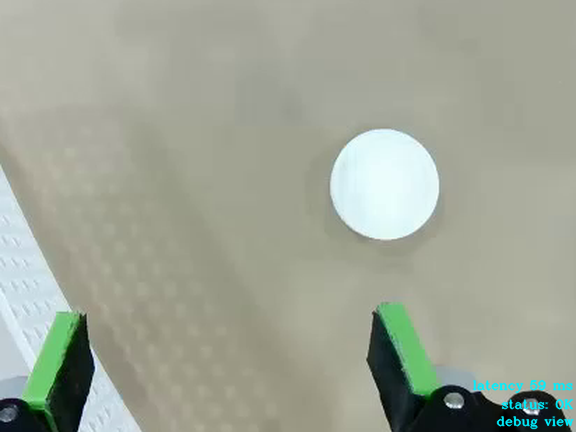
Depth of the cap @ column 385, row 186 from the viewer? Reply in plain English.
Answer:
From the viewpoint of this photo, the cap @ column 385, row 186 is 24.3 centimeters away.
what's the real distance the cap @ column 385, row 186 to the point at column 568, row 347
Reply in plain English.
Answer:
From the cap @ column 385, row 186 to the point at column 568, row 347 it is 14.3 centimeters.
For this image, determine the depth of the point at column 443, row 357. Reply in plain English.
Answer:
The range from the camera to the point at column 443, row 357 is 24.9 centimeters.
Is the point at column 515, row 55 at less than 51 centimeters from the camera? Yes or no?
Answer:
yes
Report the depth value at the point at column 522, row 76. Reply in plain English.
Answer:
In this image, the depth of the point at column 522, row 76 is roughly 25.7 centimeters.
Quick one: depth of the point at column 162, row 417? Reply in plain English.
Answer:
The distance between the camera and the point at column 162, row 417 comes out to 24.6 centimeters.
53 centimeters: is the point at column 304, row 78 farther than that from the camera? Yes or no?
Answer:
no
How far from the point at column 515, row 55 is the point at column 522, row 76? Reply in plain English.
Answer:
The segment joining the point at column 522, row 76 and the point at column 515, row 55 has a length of 1.3 centimeters.
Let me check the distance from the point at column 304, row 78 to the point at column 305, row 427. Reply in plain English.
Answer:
Measured in 3D, the distance from the point at column 304, row 78 to the point at column 305, row 427 is 18.0 centimeters.
